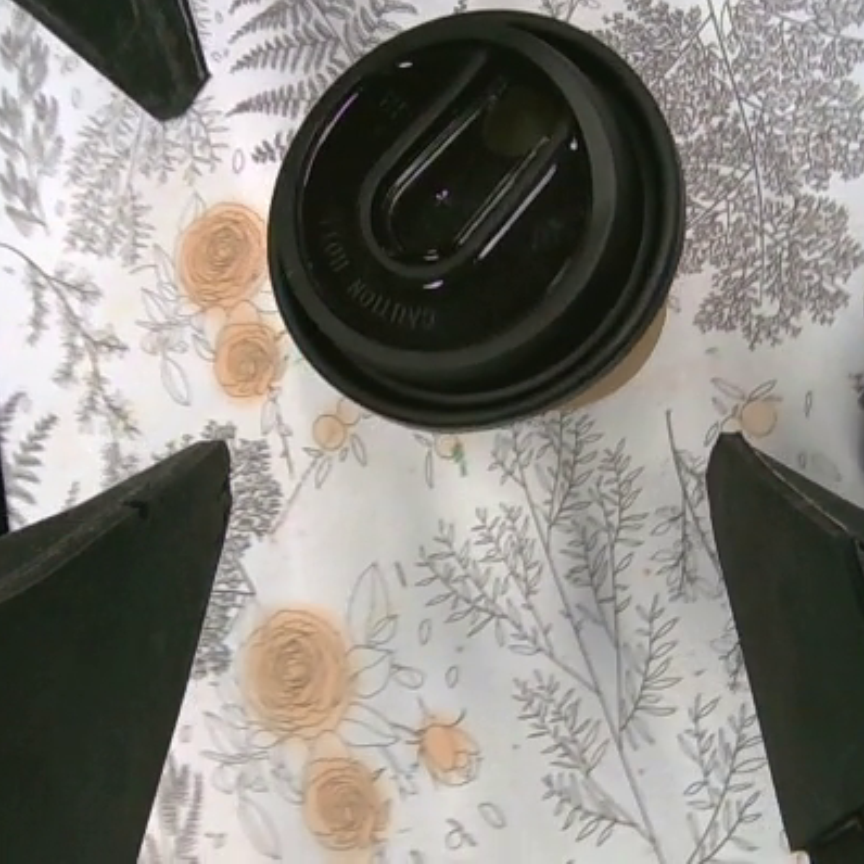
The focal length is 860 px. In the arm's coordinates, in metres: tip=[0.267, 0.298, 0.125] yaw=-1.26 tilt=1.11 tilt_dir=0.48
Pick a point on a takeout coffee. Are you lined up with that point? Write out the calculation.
Takeout coffee: pixel (478, 218)
Going straight down, the gripper lands at: (591, 494)
Offset right in the image ≈ 0.000 m
Offset up in the image ≈ 0.047 m
Image right, in the arm's axes = (cos(yaw), sin(yaw)) = (cos(-1.26), sin(-1.26)) = (0.306, -0.952)
Image up, in the arm's axes = (-sin(yaw), cos(yaw)) = (0.952, 0.306)
Move = offset right × image right + offset up × image up = 0.000 × (0.306, -0.952) + 0.047 × (0.952, 0.306) = (0.045, 0.014) m
Target = tip + move = (0.267, 0.298) + (0.045, 0.014) = (0.312, 0.312) m
Length of the move = √(0.045² + 0.014²) = 0.047 m
Lined up (within 0.02 m)? 0.047 ≥ 0.02, so no
